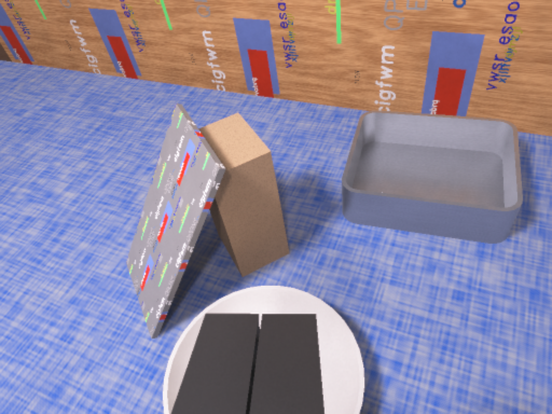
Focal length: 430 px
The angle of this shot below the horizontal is 47°.
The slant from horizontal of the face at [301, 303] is 53°.
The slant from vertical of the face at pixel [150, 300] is 35°.
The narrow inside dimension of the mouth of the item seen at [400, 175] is 4.5 inches.
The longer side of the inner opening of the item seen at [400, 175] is 5.5 inches.
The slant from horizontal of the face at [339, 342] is 48°.
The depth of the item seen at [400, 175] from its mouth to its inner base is 1.5 inches.
